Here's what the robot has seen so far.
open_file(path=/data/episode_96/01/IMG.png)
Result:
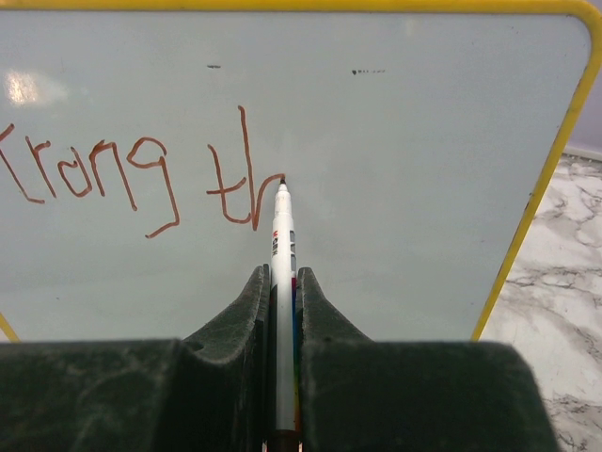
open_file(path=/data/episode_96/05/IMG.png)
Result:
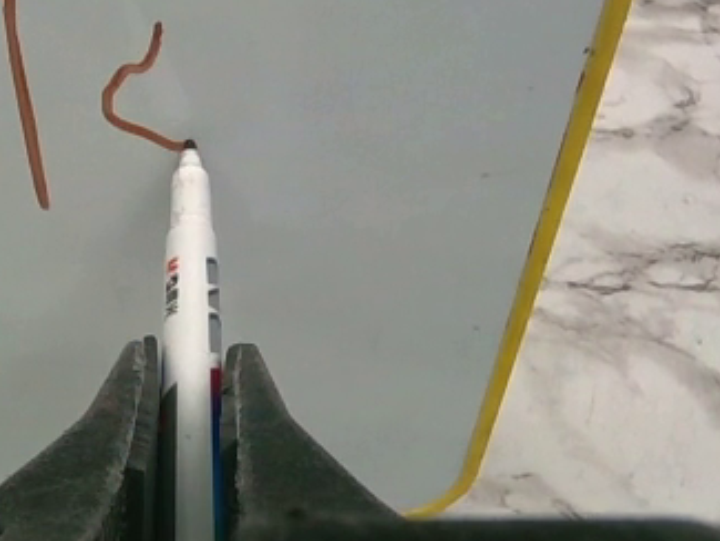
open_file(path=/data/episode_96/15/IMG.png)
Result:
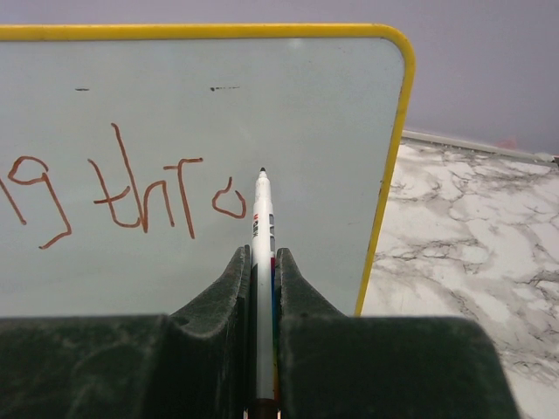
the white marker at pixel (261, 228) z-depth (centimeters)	15.2
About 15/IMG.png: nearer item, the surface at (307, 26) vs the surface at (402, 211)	surface at (307, 26)
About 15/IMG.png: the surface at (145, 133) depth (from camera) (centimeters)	18.4
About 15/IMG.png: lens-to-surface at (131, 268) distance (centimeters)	23.5
